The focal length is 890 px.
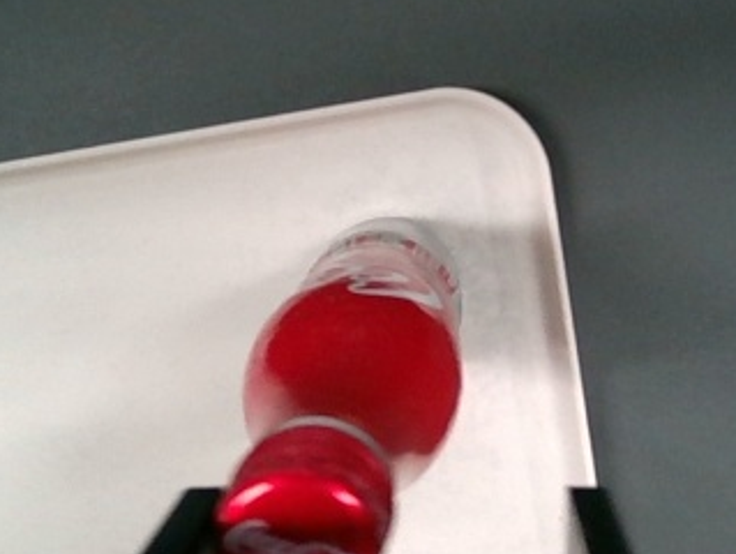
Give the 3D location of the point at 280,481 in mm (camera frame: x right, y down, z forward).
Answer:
(-13, 30, 135)

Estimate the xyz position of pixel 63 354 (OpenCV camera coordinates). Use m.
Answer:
(-0.110, 0.028, 0.334)

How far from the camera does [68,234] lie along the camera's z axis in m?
0.326

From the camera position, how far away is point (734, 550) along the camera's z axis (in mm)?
329

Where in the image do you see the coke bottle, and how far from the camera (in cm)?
[354, 372], 17.8 cm

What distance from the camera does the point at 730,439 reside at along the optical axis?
32.1 centimetres

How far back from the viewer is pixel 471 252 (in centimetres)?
31.5

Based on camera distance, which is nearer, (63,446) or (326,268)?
(326,268)

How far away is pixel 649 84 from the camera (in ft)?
0.983

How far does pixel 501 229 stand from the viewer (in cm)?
31.2

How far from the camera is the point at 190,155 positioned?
1.040ft

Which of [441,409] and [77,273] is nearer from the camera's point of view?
[441,409]

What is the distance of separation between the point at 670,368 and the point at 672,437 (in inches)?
1.04

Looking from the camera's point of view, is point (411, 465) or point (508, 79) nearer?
point (411, 465)

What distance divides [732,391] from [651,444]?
35 millimetres

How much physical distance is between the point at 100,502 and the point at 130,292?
0.266ft

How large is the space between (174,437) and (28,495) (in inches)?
2.36

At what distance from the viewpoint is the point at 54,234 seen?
0.326 metres
